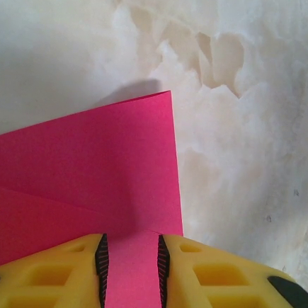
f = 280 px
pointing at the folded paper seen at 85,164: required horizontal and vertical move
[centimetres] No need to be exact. Go 1 centimeter to the left and 3 centimeters up.
